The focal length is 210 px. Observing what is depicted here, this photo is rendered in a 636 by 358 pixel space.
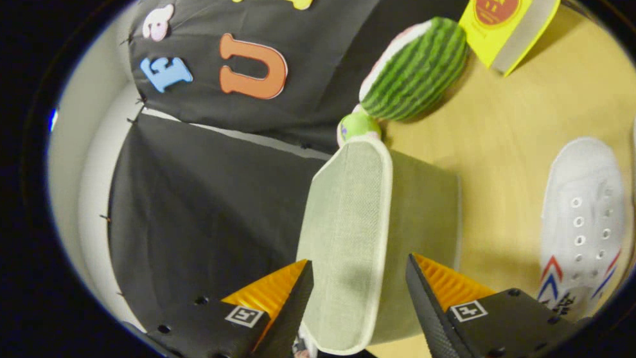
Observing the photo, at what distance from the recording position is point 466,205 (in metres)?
0.228

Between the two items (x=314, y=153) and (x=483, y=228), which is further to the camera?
(x=314, y=153)

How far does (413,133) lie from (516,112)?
0.242m

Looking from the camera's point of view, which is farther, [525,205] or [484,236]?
[484,236]

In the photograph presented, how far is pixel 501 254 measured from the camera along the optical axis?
15.1 cm

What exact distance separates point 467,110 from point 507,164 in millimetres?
135

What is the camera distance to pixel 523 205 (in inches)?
5.54

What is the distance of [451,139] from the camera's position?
28.3 cm

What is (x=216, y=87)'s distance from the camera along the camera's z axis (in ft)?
2.461

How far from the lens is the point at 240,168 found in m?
1.000

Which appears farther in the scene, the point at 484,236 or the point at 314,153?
the point at 314,153

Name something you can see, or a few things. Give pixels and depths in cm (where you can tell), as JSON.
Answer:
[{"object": "pale green fabric storage box", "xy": [389, 223]}, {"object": "worktop", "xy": [519, 126], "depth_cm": 15.5}]

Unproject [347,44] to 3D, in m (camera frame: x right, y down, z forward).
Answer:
(0.065, -0.456, 0.485)

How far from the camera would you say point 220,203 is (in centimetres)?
94.5

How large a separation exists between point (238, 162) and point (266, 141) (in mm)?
200

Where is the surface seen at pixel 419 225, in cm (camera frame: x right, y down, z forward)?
(10.5, 5.8, 19.4)

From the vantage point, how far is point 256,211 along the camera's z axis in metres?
0.980

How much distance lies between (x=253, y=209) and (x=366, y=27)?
0.965 m
